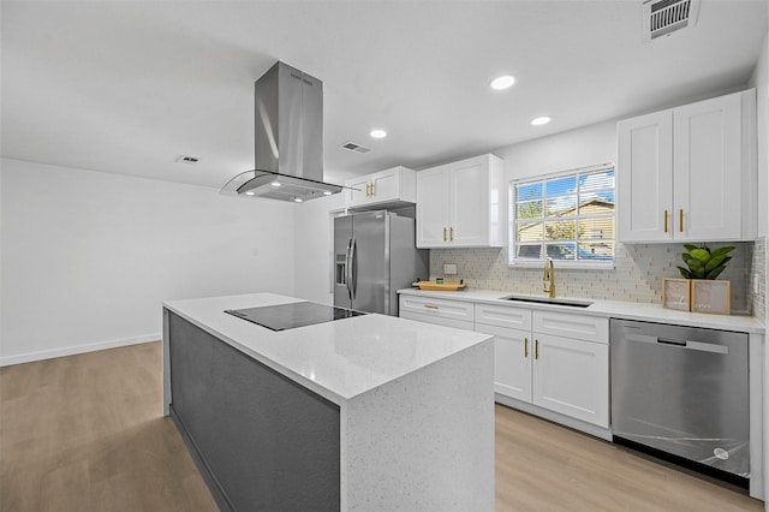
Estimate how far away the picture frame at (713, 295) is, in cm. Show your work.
Edges: (691, 297), (730, 297)
True size ~ 25.6 cm
Size in pixels = 730 - 691 = 39 px
Focal length ~ 340 px
Distance = focal length * true size / size in pixels = 340 * 25.6 / 39 = 223.2 cm
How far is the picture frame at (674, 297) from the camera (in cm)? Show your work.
Edges: (676, 278), (676, 310)
True size ~ 22.1 cm
Size in pixels = 310 - 278 = 32 px
Distance = focal length * true size / size in pixels = 340 * 22.1 / 32 = 234.8 cm
